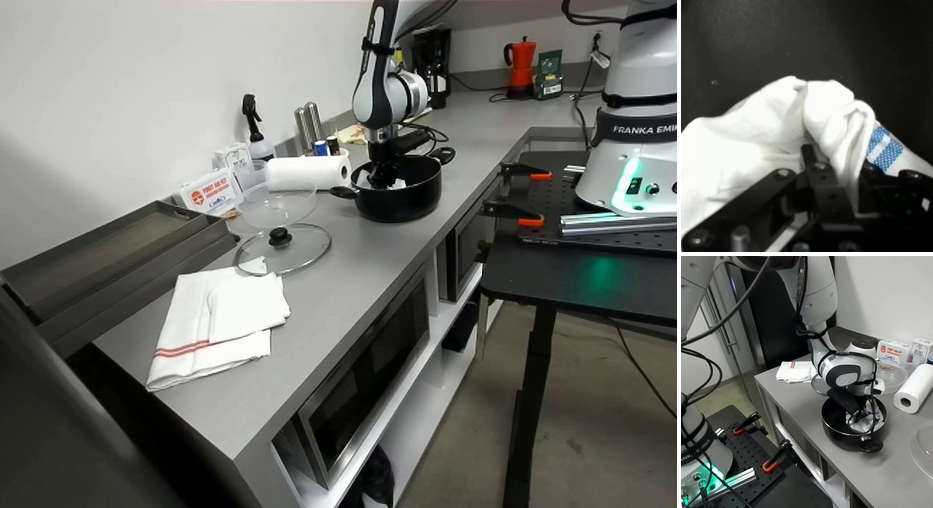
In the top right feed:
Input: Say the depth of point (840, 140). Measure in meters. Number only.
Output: 0.150
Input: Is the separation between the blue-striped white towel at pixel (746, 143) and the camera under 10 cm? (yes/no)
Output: No.
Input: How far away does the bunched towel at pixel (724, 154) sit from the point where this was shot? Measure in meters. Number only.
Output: 0.176
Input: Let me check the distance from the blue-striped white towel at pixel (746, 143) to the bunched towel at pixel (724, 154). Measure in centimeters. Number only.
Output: 1.7
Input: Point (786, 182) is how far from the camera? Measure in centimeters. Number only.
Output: 11.3
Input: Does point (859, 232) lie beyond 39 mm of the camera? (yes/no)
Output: Yes.
